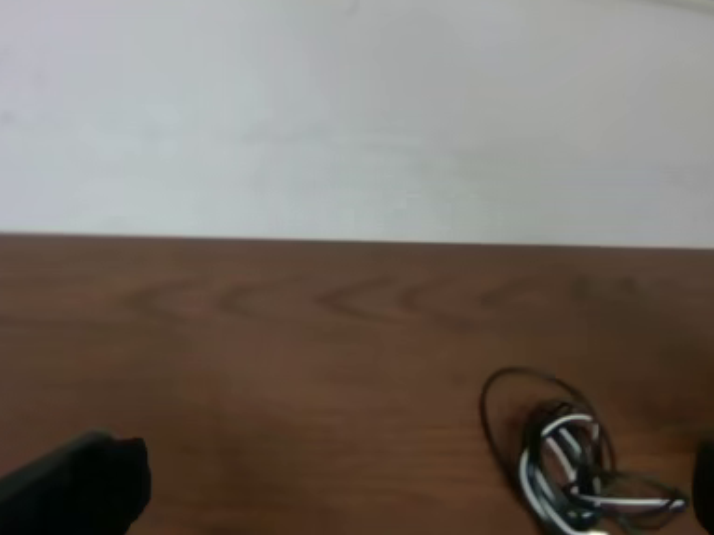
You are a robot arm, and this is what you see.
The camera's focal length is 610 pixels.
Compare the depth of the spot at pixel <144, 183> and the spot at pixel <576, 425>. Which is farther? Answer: the spot at pixel <144, 183>
